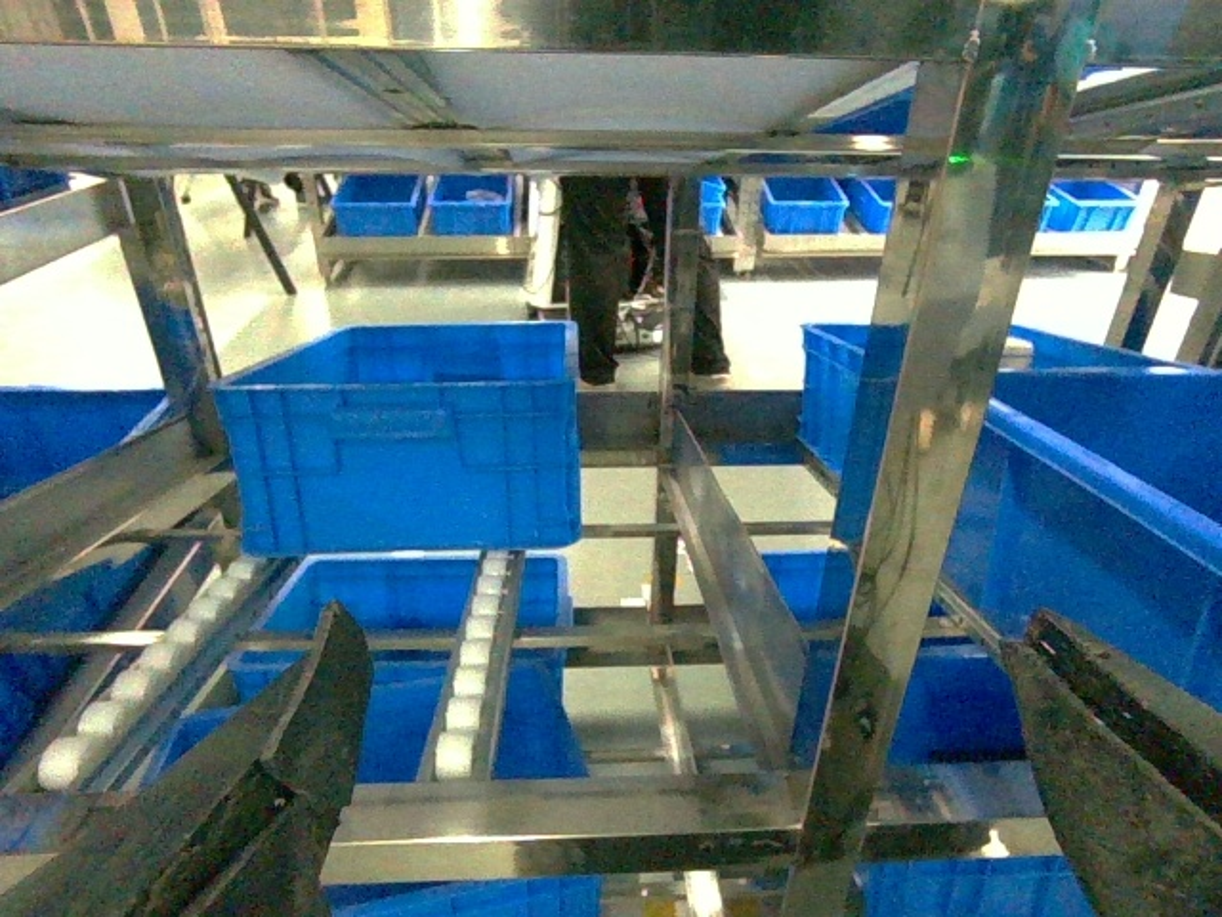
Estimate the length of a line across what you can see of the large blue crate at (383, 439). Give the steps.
True size ≈ 30.1 cm
Edge pixels: (231, 444), (575, 433)
Size in the image = √((575 - 231)² + (444 - 433)²) = 344 px
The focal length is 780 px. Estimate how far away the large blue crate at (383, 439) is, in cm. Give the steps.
Depth = focal length × true size / size in the image = 780 × 30.1 / 344 = 68.2 cm
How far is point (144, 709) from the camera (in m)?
0.53
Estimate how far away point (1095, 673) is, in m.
0.09
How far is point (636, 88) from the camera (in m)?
0.34
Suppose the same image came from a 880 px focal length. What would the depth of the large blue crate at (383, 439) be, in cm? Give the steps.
Depth = focal length × true size / size in the image = 880 × 30.1 / 344 = 77.0 cm
